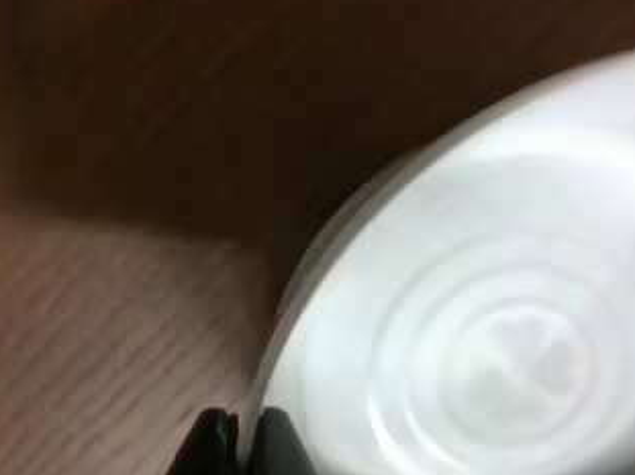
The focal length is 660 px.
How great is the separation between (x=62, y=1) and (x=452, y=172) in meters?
0.077

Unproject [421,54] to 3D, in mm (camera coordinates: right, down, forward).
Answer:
(18, -33, 122)

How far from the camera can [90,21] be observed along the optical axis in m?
0.114

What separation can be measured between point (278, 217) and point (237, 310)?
0.021 m

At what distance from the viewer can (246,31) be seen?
0.118 metres

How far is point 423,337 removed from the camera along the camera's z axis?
0.130 metres

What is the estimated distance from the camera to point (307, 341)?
0.123m

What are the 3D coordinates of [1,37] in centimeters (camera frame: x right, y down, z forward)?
(-5.8, -3.6, 11.3)

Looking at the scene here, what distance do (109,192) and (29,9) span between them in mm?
36

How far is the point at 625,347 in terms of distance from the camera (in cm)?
13.5

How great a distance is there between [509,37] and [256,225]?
5.7 cm

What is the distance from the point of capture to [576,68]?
0.126 metres

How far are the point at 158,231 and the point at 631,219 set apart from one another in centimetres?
8.8

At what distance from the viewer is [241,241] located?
5.01 inches

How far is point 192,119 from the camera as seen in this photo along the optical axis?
121 millimetres

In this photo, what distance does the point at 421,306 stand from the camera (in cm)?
12.8

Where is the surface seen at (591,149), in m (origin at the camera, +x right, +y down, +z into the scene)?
(0.048, -0.016, 0.124)
